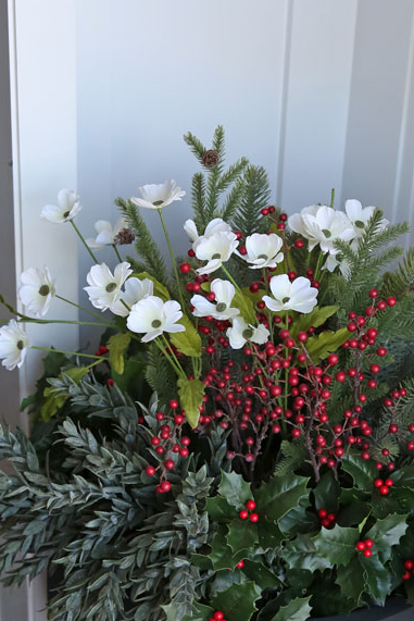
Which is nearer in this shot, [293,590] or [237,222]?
[293,590]

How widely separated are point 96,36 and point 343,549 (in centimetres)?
82

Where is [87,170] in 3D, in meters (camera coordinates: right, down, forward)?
(-0.18, -0.21, 1.54)

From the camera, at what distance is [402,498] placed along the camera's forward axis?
1184mm

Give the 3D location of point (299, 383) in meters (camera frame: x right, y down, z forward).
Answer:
(0.11, 0.09, 1.23)

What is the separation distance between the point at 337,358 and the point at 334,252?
0.52 feet

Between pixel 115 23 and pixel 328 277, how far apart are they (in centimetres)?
52

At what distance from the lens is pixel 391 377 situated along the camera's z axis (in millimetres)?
1350

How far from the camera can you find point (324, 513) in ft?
3.92

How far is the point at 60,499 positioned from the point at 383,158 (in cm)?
84

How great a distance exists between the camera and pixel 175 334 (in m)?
1.16

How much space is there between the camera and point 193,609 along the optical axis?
1.12 metres

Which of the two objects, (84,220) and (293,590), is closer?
(293,590)

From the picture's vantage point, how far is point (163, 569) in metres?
1.15

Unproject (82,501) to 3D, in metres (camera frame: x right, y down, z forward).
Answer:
(-0.15, 0.23, 1.20)

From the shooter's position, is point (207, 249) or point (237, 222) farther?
point (237, 222)

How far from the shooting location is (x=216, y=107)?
1.66 metres

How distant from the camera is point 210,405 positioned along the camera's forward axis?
1.25 metres

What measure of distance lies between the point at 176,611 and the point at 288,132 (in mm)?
911

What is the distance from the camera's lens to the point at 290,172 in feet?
5.76

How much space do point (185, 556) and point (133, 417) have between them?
0.64 feet
